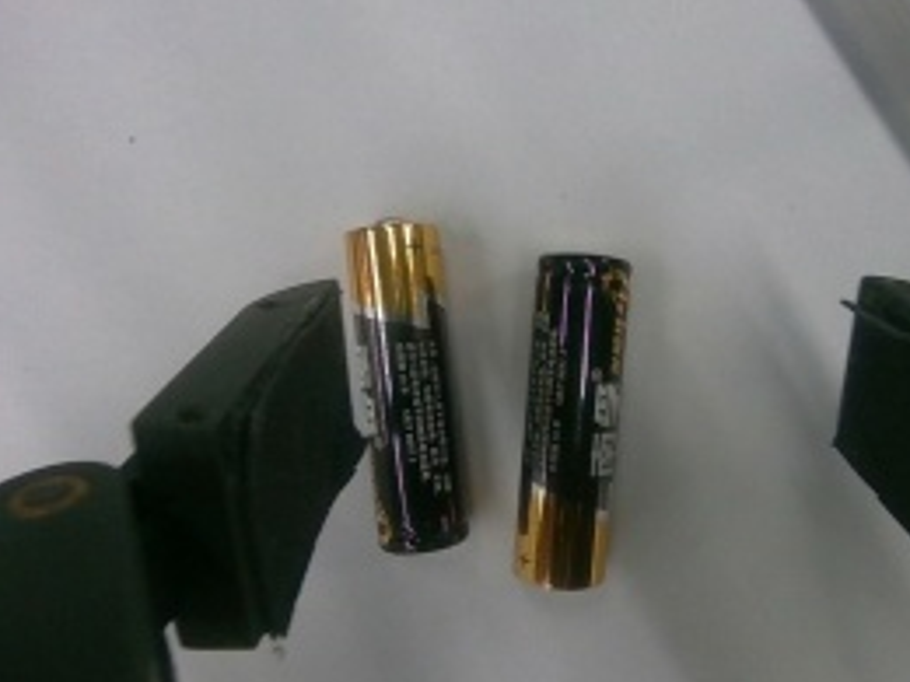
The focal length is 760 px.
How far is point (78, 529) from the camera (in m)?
0.062
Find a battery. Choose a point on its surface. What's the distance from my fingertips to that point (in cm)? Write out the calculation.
Where the fingertips would meet: at (601, 390), depth ≈ 11.2 cm
Battery: at (582, 306), depth ≈ 10.9 cm
Forward = object depth - fingertip depth = 10.9 - 11.2 = -0.3 cm
Right of the fingertips ≈ -0.3 cm
Down from the fingertips ≈ -1.2 cm
Straight-line distance = √(forward² + right² + down²) = √((-0.3)² + (-0.3)² + (-1.2)²) = 1.3 cm
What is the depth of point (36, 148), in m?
0.130
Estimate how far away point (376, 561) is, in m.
0.127
